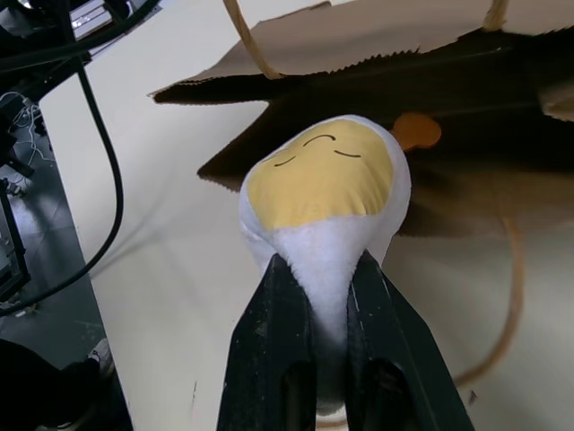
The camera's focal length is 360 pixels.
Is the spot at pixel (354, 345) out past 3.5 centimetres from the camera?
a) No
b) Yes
b)
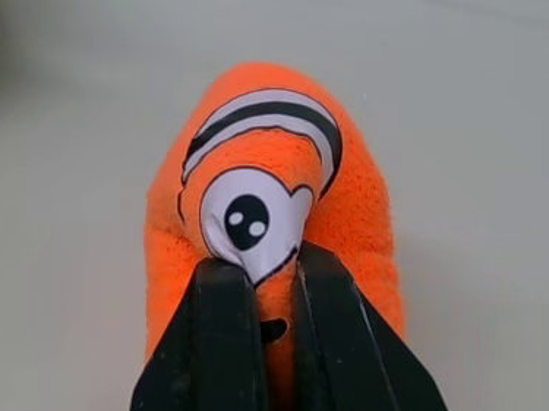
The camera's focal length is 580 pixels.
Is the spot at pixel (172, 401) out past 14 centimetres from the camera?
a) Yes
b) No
b)
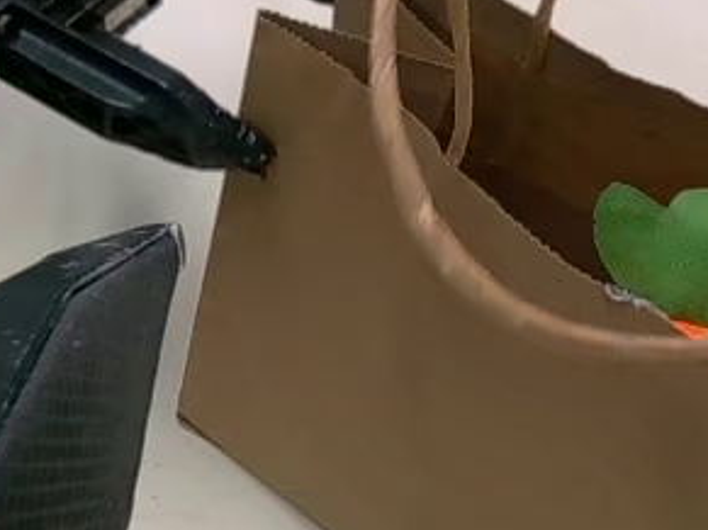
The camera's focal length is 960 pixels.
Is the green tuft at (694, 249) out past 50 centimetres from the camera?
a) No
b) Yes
a)
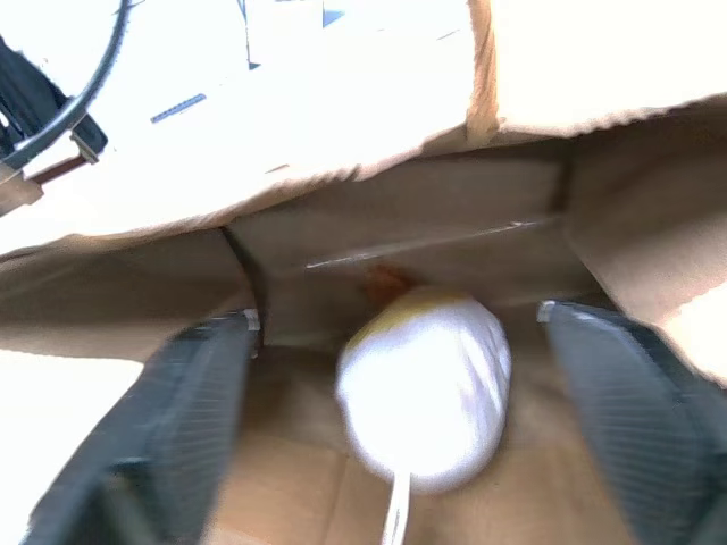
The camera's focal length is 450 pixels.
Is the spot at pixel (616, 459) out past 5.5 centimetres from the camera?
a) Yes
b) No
a)
